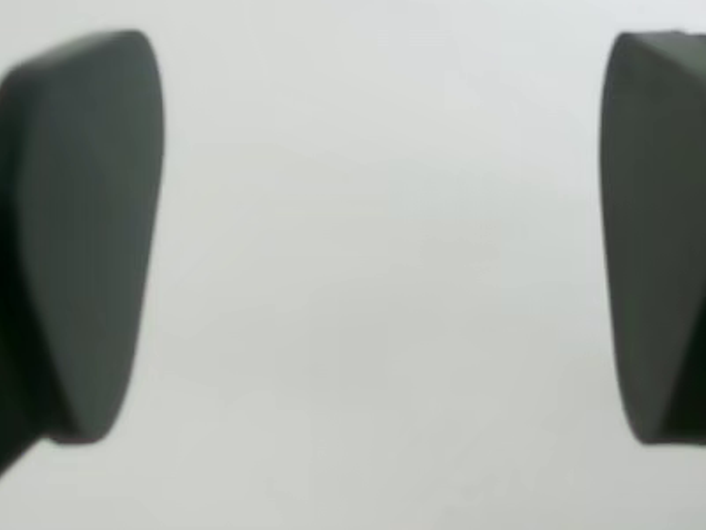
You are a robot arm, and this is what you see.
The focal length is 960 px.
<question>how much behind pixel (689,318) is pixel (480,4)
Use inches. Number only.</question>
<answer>5.4</answer>
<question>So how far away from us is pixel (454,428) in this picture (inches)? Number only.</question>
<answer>8.3</answer>
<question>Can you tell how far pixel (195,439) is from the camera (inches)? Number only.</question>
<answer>7.7</answer>
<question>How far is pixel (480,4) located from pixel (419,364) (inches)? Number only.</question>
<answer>3.3</answer>
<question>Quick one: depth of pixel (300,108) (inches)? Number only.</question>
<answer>8.1</answer>
